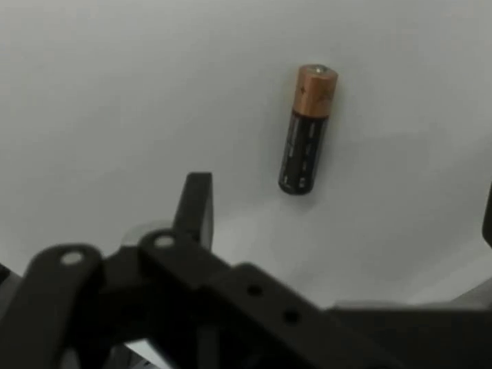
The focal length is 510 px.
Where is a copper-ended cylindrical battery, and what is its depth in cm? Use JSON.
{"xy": [318, 78], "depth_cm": 17.2}
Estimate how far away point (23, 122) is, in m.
0.19
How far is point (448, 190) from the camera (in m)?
0.21
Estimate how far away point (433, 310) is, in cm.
9.5
